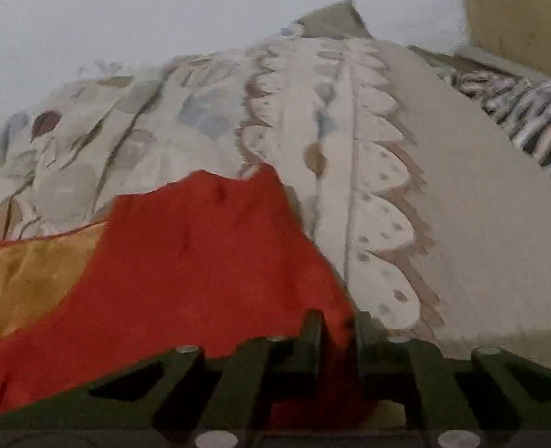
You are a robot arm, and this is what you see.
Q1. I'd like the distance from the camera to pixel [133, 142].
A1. 0.384 m

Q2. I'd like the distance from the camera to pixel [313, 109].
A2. 0.334 m

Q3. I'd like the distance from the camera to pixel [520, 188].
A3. 0.229 m

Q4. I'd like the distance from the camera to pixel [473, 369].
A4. 0.080 m

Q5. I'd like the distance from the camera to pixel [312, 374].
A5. 0.092 m

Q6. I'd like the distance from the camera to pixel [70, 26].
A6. 1.106 m

